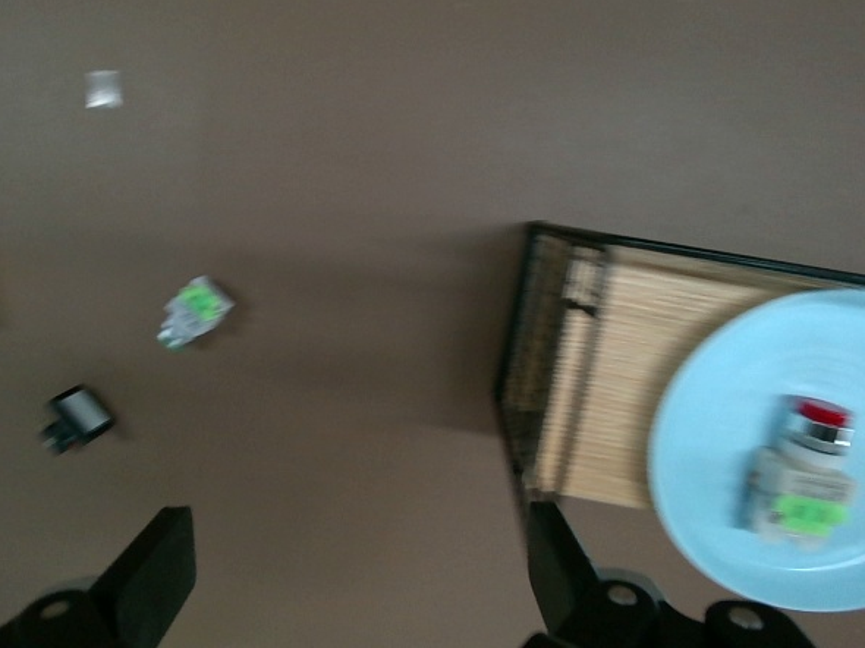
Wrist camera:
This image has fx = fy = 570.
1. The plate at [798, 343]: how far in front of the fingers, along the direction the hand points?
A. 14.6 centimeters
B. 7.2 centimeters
A.
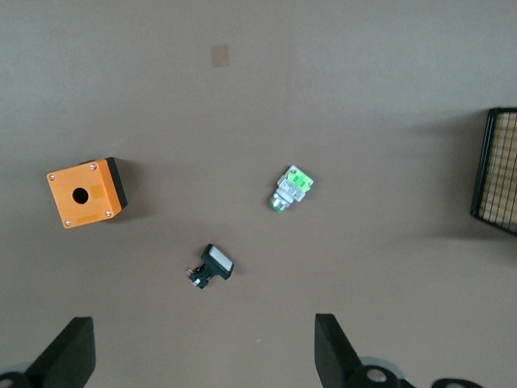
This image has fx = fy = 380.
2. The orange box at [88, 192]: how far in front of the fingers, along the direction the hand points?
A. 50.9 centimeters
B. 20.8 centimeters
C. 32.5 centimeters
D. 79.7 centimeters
C.
